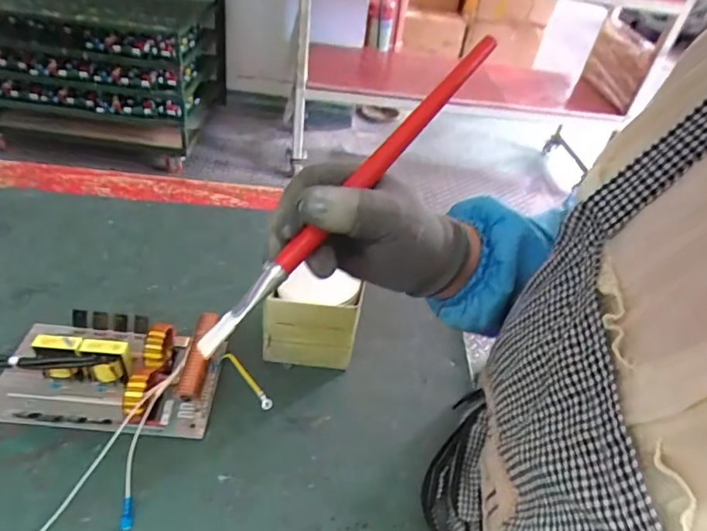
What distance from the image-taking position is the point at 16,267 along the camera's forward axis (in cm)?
70.2

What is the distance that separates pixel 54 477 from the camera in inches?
18.75

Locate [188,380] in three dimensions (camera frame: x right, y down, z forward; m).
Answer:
(-0.171, 0.119, 0.511)

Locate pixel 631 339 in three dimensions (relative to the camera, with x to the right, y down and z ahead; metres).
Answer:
(0.125, 0.033, 0.221)

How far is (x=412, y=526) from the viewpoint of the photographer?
1.542ft

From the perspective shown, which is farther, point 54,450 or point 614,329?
point 54,450

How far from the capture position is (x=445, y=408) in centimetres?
57.6

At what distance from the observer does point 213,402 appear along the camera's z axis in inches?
21.16

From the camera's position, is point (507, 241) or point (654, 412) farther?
point (507, 241)

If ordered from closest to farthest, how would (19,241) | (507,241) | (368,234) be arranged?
(368,234)
(507,241)
(19,241)

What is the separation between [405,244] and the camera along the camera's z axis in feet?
1.027

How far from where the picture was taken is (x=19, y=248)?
73.7cm

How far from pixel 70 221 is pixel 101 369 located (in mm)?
365

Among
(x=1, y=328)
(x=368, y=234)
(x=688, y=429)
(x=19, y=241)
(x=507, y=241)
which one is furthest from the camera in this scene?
(x=19, y=241)

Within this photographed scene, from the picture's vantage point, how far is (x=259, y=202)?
89.9cm

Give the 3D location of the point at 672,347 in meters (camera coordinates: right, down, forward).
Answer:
(0.131, 0.034, 0.203)

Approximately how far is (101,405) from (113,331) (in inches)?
3.96

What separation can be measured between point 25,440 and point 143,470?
13.1cm

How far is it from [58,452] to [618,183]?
0.545 m

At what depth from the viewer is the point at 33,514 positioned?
1.482 feet

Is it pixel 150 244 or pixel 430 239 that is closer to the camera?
pixel 430 239

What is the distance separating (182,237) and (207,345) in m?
0.522

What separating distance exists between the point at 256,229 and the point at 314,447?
408 millimetres
